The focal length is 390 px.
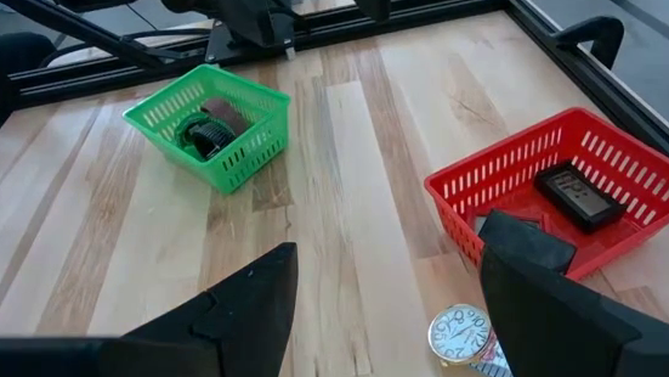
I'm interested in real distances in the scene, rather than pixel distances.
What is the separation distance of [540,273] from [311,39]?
539 millimetres

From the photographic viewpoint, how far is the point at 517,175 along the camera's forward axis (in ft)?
1.07

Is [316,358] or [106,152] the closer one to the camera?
[316,358]

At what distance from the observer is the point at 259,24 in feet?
0.39

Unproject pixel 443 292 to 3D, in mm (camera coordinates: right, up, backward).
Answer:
(81, -77, -287)

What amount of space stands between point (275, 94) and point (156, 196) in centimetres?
16.1

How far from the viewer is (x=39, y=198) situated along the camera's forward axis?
1.459 ft

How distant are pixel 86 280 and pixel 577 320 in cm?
39.3

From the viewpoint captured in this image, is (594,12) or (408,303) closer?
(408,303)

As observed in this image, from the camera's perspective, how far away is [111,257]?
0.37 meters

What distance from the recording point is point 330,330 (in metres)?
0.28

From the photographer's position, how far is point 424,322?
274 millimetres

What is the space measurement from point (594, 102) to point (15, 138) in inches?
27.82

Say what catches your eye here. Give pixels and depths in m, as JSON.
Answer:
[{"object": "wristwatch", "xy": [461, 335], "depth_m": 0.242}, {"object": "red basket", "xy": [516, 200], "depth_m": 0.327}]

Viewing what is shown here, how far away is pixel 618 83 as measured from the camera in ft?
1.26

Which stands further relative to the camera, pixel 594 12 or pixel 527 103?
pixel 594 12

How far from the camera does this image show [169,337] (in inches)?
2.32

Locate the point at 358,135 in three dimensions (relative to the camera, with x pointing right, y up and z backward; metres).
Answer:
(0.027, 0.057, -0.424)
